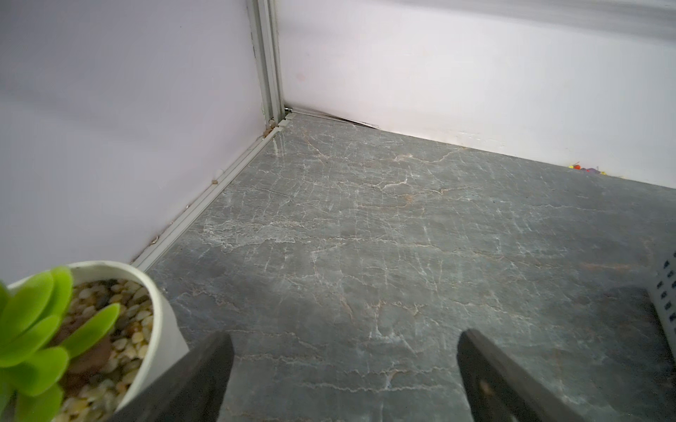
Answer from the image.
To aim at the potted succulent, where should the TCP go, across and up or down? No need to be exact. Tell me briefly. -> Jog 98 millimetres left and 4 millimetres up.
